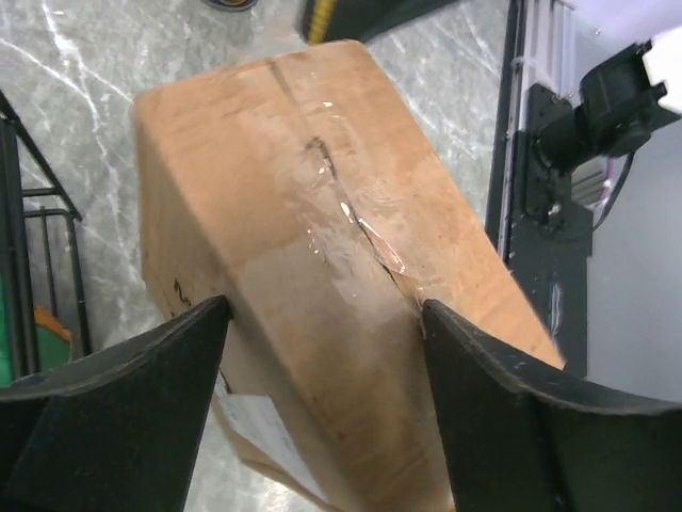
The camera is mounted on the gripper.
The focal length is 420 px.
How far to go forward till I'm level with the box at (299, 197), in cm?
2.6 cm.
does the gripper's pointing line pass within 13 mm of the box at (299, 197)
No.
